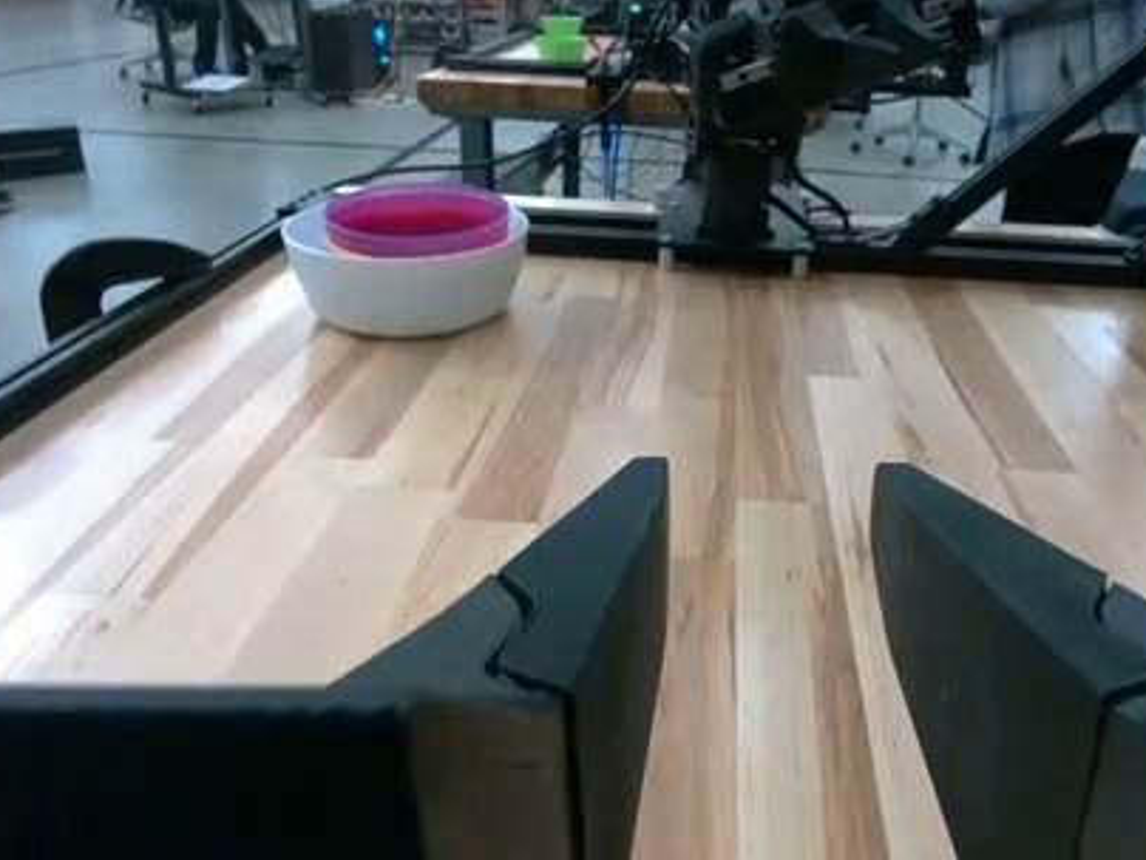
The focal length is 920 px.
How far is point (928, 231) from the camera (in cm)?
76.1
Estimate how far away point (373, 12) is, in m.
4.76
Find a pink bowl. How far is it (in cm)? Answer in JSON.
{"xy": [384, 208], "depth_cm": 65.2}
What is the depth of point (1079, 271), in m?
0.76
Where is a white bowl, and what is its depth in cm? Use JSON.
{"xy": [390, 296], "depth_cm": 57.2}
